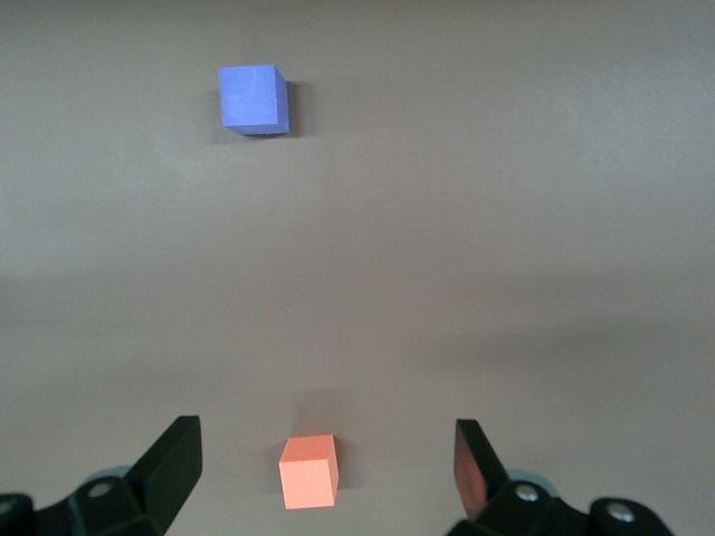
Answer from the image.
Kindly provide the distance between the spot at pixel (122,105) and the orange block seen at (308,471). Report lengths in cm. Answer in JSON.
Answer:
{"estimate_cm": 49.3}
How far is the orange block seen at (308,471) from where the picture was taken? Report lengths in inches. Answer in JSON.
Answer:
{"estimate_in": 20.4}
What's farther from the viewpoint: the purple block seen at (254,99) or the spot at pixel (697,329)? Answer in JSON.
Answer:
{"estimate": "spot at pixel (697,329)"}
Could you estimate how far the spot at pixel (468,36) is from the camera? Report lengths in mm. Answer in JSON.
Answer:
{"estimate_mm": 488}
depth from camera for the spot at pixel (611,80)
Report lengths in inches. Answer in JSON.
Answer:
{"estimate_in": 19.3}
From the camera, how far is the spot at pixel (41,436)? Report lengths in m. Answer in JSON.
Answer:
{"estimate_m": 0.583}
